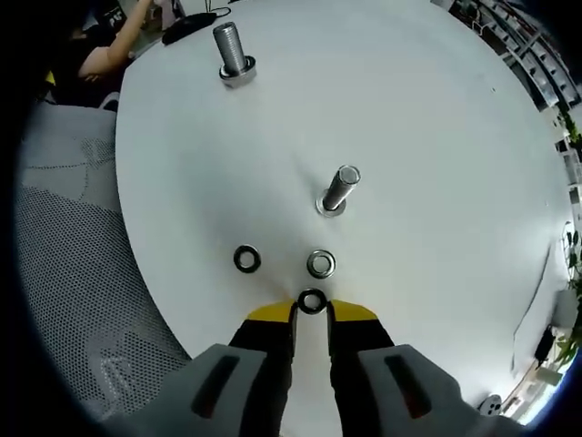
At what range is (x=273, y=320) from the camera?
0.085 metres

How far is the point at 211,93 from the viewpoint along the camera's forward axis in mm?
149

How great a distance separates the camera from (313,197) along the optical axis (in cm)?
13.7

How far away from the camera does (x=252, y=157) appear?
140 millimetres

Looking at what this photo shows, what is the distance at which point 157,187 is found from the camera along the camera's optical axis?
5.36 inches

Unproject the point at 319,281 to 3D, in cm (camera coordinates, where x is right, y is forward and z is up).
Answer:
(1.4, 13.0, -4.6)

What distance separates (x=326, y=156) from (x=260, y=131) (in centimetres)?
5.8

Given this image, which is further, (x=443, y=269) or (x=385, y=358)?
(x=443, y=269)

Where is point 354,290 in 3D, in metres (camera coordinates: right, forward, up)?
(0.040, 0.130, -0.054)

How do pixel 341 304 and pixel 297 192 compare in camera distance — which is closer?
pixel 341 304

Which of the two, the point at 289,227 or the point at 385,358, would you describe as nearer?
the point at 385,358

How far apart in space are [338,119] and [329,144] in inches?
1.08

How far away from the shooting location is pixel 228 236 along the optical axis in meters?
0.133

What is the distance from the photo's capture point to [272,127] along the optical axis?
14.4 centimetres

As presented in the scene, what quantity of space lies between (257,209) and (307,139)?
6.7cm

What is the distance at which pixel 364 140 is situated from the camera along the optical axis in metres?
0.144

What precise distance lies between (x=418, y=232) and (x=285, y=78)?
18.7cm
